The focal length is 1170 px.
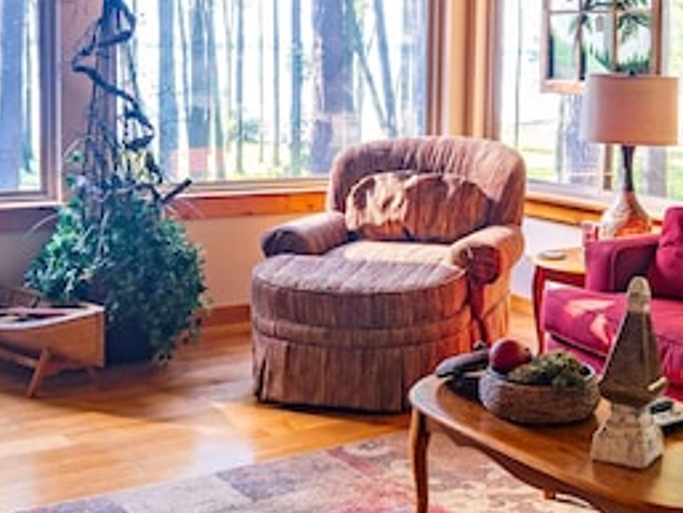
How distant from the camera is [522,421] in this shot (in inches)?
108

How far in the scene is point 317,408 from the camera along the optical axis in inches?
168

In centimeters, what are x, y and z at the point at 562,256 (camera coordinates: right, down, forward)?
(87, 0, 456)

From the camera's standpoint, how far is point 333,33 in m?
5.67

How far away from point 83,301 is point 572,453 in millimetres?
2595

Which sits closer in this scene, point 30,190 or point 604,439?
point 604,439

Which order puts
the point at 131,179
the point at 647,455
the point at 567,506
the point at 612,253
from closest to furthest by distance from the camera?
the point at 647,455 → the point at 567,506 → the point at 612,253 → the point at 131,179

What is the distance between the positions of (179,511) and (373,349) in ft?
3.35

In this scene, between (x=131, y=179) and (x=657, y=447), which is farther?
(x=131, y=179)

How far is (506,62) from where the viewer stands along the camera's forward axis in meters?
5.78

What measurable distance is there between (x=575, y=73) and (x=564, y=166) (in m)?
0.46

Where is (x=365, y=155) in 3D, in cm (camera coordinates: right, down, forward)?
(11, -44, 508)

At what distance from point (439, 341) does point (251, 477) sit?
0.92 meters

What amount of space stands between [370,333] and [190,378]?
0.91 m

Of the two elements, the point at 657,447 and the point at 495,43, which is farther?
the point at 495,43

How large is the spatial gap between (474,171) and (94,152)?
155 centimetres

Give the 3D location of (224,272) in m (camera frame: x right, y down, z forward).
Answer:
(-0.52, 0.07, 5.46)

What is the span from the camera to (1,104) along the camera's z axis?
4.98 meters

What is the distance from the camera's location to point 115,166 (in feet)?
15.9

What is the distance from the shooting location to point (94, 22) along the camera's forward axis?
4968mm

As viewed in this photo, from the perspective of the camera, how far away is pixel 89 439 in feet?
13.0

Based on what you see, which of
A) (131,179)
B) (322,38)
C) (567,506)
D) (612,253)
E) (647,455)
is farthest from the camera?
(322,38)

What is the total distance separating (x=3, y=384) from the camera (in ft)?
15.2
